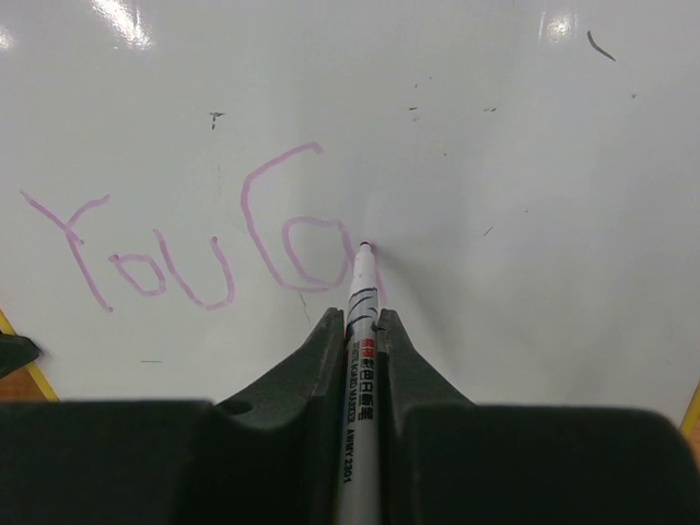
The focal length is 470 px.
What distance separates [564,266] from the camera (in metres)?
0.18

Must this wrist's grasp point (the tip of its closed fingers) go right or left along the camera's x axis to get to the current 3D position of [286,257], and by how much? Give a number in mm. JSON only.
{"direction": "left", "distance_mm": 32}

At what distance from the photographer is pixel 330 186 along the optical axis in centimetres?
18.2

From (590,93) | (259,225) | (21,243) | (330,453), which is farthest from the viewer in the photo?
(21,243)

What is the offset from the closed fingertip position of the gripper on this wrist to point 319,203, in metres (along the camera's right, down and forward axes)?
(-0.017, -0.042, 0.037)

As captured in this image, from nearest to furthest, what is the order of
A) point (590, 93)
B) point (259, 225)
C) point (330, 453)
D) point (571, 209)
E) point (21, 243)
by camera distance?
point (330, 453)
point (590, 93)
point (571, 209)
point (259, 225)
point (21, 243)

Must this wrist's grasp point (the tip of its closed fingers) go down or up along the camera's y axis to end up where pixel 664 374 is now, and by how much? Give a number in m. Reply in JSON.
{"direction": "down", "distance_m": 0.033}

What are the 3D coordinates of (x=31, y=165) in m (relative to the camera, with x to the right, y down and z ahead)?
(-0.127, -0.039, 0.195)

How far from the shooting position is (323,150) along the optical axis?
0.573 ft

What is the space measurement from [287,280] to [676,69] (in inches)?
6.45

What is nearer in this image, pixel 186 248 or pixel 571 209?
pixel 571 209

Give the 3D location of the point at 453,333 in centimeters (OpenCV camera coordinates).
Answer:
(4.7, 3.2, 21.1)

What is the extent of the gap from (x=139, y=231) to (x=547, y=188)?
0.17 metres

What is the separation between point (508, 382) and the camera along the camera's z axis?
222 mm

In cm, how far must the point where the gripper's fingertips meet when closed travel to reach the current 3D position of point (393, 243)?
5.1

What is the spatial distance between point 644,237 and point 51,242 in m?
0.25

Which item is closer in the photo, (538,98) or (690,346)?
(538,98)

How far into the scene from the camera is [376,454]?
87mm

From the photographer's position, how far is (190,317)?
22.8cm

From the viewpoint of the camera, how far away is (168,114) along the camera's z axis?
0.577ft

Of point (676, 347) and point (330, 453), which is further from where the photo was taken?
point (676, 347)

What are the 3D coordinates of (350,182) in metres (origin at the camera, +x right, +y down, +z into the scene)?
(0.001, -0.031, 0.180)

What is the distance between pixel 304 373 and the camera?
0.307ft

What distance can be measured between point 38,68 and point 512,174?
0.571 feet

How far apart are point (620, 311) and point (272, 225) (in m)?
0.15

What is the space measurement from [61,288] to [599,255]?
23.9 centimetres

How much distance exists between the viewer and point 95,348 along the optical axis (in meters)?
0.25
